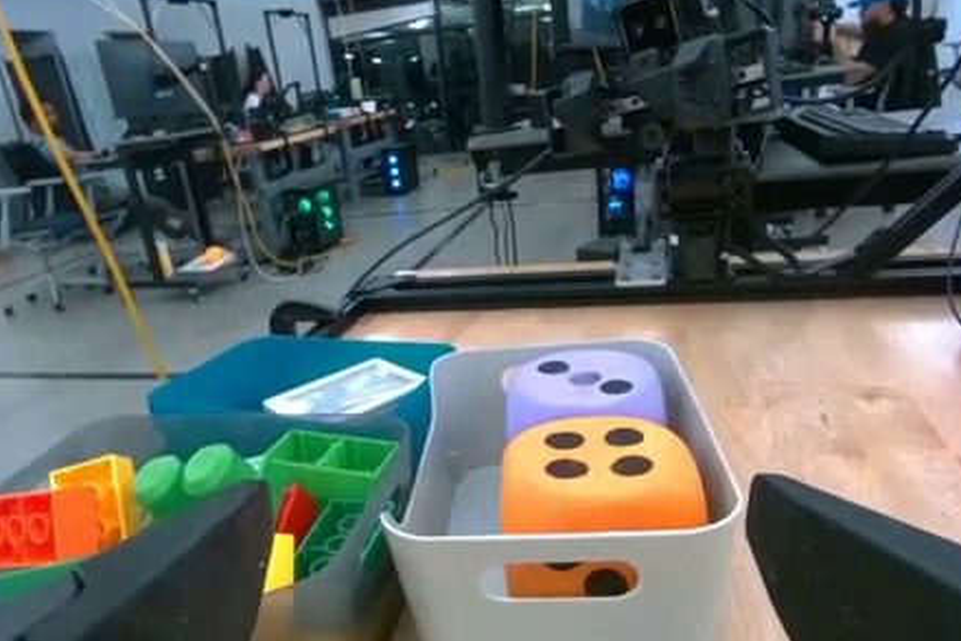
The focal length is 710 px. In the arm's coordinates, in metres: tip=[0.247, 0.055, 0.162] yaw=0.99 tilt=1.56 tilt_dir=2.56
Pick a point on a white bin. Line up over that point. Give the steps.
White bin: pixel (565, 618)
Going straight down, the gripper lands: below the image
Error right in the image ~ 0.022 m
Error up in the image ~ 0.125 m
Image right, in the arm's axes = (cos(yaw), sin(yaw)) = (cos(0.99), sin(0.99)) = (0.549, 0.836)
Image up, in the arm's axes = (-sin(yaw), cos(yaw)) = (-0.836, 0.549)
Move = error right * image right + error up * image up = 0.022 * (0.549, 0.836) + 0.125 * (-0.836, 0.549) = (-0.092, 0.087) m
Goal = tip + move = (0.247, 0.055) + (-0.092, 0.087) = (0.155, 0.142) m
Distance to move = sqrt((-0.092)**2 + 0.087**2) = 0.127 m
Already lined up (within 0.02 m)? 0.127 >= 0.02, so no
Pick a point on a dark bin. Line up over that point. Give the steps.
Dark bin: pixel (318, 637)
Going straight down, the gripper lands: below the image
Error right in the image ~ -0.070 m
Error up in the image ~ 0.118 m
Image right, in the arm's axes = (cos(yaw), sin(yaw)) = (cos(0.99), sin(0.99)) = (0.549, 0.836)
Image up, in the arm's axes = (-sin(yaw), cos(yaw)) = (-0.836, 0.549)
Move = error right * image right + error up * image up = -0.070 * (0.549, 0.836) + 0.118 * (-0.836, 0.549) = (-0.137, 0.006) m
Goal = tip + move = (0.247, 0.055) + (-0.137, 0.006) = (0.110, 0.061) m
Distance to move = sqrt((-0.137)**2 + 0.006**2) = 0.137 m
Already lined up (within 0.02 m)? 0.137 >= 0.02, so no
